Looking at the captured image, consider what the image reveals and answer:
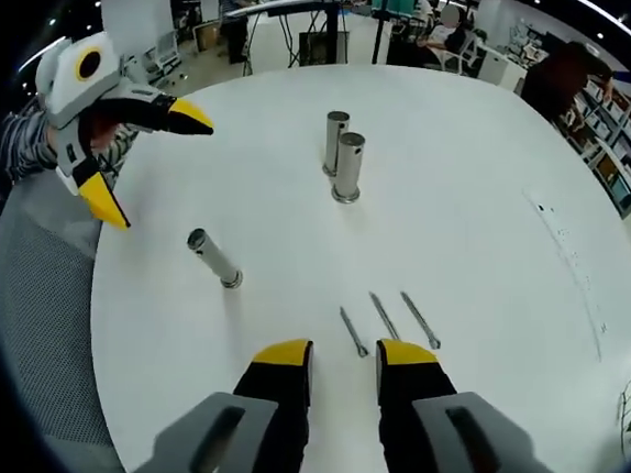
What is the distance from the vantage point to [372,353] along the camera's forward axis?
0.144m

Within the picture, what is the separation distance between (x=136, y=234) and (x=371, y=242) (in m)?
0.242

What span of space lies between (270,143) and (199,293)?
0.610 feet

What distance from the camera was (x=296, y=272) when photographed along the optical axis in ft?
0.582

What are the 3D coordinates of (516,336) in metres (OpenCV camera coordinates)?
(0.177, 0.090, 0.135)

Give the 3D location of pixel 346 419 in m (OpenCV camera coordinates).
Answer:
(0.018, 0.122, 0.119)

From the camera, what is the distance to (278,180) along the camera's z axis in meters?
0.228

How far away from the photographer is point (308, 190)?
220mm

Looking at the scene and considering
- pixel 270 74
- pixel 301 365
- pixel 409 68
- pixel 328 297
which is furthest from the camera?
pixel 409 68

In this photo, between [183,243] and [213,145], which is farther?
[213,145]

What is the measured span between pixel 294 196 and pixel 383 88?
30.8cm

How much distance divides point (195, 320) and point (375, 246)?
6.22 inches

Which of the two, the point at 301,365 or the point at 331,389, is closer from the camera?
the point at 301,365

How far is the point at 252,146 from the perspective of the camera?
259 millimetres

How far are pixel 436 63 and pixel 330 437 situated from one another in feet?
8.264

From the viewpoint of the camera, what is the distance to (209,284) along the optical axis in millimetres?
172

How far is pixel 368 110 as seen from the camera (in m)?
0.305

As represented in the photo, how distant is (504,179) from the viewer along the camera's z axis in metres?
0.236

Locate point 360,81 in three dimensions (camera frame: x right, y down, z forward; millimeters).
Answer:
(80, -296, 369)

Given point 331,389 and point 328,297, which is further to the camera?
point 328,297

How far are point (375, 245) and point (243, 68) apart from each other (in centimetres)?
327.0

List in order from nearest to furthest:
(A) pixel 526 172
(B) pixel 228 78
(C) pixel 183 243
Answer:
(C) pixel 183 243, (A) pixel 526 172, (B) pixel 228 78

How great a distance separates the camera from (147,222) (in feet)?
0.678
